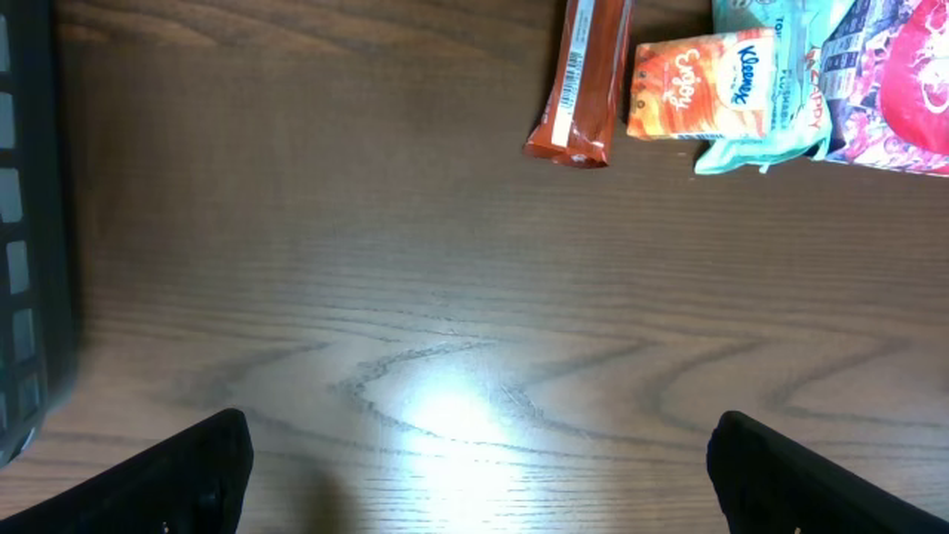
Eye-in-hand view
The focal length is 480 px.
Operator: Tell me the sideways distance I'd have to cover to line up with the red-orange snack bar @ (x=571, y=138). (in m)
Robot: Right 0.055 m.
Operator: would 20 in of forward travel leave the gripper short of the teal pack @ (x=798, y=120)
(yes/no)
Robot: No.
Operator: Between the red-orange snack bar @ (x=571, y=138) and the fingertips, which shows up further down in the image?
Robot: The fingertips.
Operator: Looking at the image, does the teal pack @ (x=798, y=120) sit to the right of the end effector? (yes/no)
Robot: Yes.
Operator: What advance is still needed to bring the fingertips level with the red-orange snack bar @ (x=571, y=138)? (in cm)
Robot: 21.8 cm.
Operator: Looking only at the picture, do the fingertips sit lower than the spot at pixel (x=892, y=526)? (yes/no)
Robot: No.
